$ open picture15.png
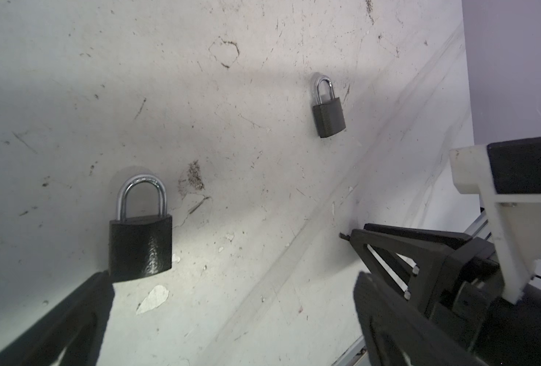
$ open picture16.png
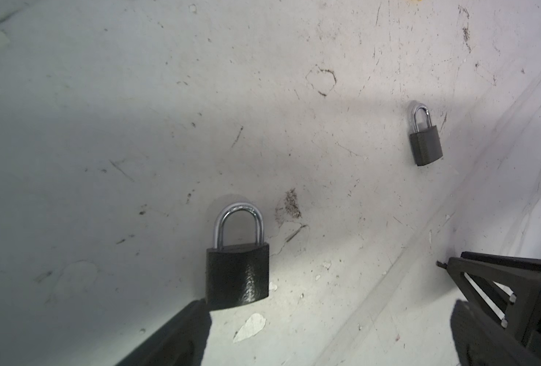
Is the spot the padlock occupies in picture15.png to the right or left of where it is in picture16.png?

left

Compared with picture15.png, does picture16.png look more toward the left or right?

left

